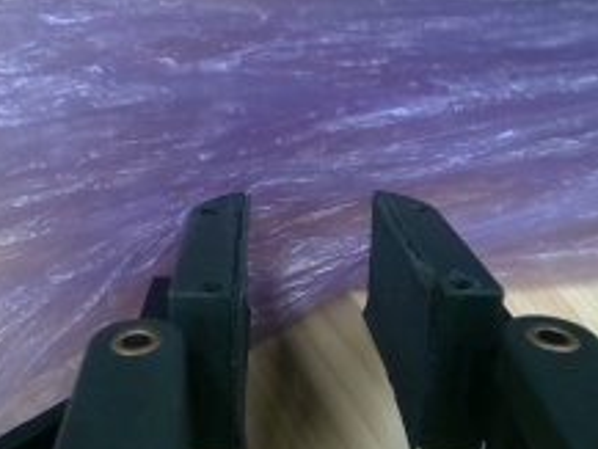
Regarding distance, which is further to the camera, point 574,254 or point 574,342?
point 574,254

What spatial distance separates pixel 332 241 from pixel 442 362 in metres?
0.078

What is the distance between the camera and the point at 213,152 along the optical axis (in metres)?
0.165

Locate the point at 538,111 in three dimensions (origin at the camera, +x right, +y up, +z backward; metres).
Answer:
(0.068, 0.033, -0.175)

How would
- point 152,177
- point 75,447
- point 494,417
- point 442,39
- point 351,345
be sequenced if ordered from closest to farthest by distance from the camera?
point 75,447, point 494,417, point 351,345, point 152,177, point 442,39

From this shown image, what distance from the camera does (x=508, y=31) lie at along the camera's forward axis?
0.189 meters

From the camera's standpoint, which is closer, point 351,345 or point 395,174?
point 351,345

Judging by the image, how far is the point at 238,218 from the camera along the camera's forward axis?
0.094 metres

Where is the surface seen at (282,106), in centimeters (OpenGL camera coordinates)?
(-0.5, 3.4, -17.2)

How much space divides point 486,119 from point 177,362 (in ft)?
0.439

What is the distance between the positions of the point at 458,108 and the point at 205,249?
0.113 metres

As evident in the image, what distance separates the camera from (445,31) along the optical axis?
0.188 m

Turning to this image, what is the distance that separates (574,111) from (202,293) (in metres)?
0.142

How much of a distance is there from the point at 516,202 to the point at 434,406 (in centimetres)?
9.3

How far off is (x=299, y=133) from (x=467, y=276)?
0.098m

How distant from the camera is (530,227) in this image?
153 millimetres

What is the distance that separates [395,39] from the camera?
0.611 feet

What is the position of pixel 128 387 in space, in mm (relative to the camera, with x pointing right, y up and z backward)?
(-18, -17, -63)

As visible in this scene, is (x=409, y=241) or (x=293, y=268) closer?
(x=409, y=241)

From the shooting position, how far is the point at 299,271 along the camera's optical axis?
0.146 m

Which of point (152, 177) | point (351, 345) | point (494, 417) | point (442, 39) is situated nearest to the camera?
point (494, 417)

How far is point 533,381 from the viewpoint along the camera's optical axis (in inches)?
2.57

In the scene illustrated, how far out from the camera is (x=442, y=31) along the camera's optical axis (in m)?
0.188
